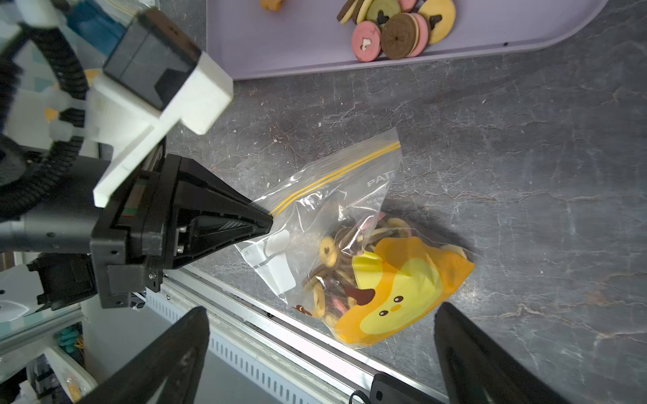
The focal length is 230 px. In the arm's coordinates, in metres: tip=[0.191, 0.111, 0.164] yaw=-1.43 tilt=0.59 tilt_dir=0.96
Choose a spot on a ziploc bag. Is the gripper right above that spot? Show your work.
Ziploc bag: pixel (356, 267)
Spot straight below the gripper: (363, 265)
Gap right in the picture ≈ -0.005 m
Gap up in the picture ≈ -0.002 m
Picture right, in the arm's axes = (cos(yaw), sin(yaw)) = (cos(-1.43), sin(-1.43)) = (0.140, -0.990)
Picture up, in the arm's axes = (-sin(yaw), cos(yaw)) = (0.990, 0.140)
Move = gap right · picture right + gap up · picture up = -0.005 · (0.140, -0.990) + (-0.002) · (0.990, 0.140) = (-0.003, 0.005) m
New position = tip + move = (0.191, 0.111) + (-0.003, 0.005) = (0.188, 0.116) m
Length of the move = √((-0.003)² + 0.005²) = 0.006 m
Lined up (within 0.02 m)? 0.006 < 0.02, so yes
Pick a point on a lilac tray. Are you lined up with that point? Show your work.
Lilac tray: pixel (261, 42)
Spot straight below the gripper: (363, 265)
Gap right in the picture ≈ -0.154 m
Gap up in the picture ≈ 0.212 m
Picture right, in the arm's axes = (cos(yaw), sin(yaw)) = (cos(-1.43), sin(-1.43)) = (0.140, -0.990)
Picture up, in the arm's axes = (-sin(yaw), cos(yaw)) = (0.990, 0.140)
Move = gap right · picture right + gap up · picture up = -0.154 · (0.140, -0.990) + 0.212 · (0.990, 0.140) = (0.188, 0.182) m
New position = tip + move = (0.191, 0.111) + (0.188, 0.182) = (0.379, 0.293) m
Length of the move = √(0.188² + 0.182²) = 0.262 m
Lined up (within 0.02 m)? 0.262 ≥ 0.02, so no
